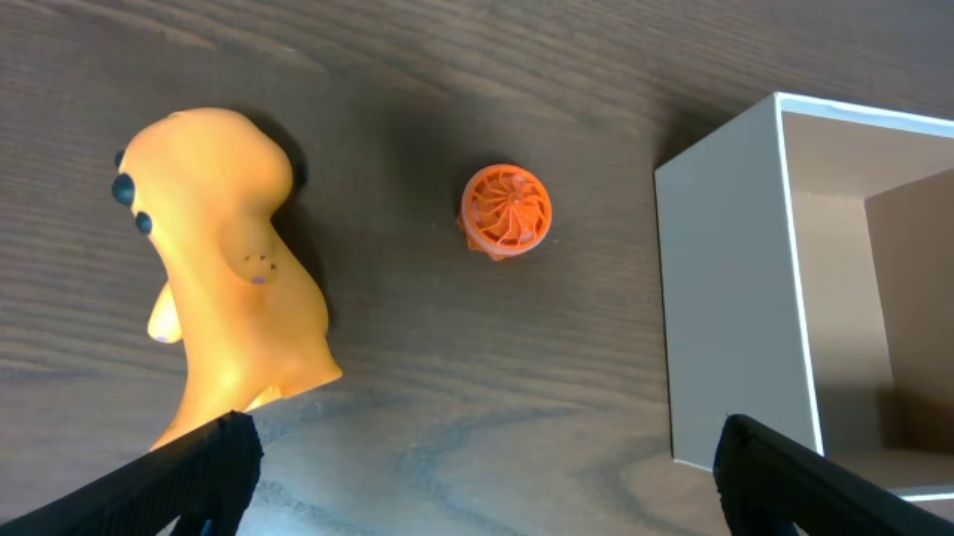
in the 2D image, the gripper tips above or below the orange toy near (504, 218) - below
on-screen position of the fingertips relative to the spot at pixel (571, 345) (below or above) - below
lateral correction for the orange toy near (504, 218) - right
